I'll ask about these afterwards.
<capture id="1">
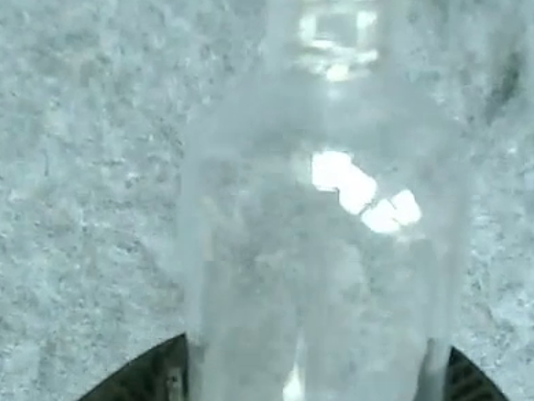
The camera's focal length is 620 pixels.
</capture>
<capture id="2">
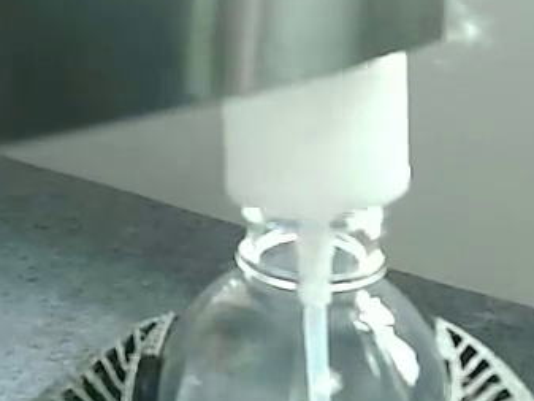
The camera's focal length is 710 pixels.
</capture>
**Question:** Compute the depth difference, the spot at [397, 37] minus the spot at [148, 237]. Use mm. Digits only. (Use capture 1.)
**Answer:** -25

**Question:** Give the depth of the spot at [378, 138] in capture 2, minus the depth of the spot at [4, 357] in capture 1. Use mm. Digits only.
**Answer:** -74

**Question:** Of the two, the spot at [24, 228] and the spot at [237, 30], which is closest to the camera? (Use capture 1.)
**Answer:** spot at [237, 30]

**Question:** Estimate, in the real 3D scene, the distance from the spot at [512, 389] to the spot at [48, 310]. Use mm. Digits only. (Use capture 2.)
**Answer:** 361

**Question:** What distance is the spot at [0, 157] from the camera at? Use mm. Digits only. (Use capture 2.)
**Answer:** 685

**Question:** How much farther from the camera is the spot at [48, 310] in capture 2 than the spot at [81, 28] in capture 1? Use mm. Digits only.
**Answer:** 285

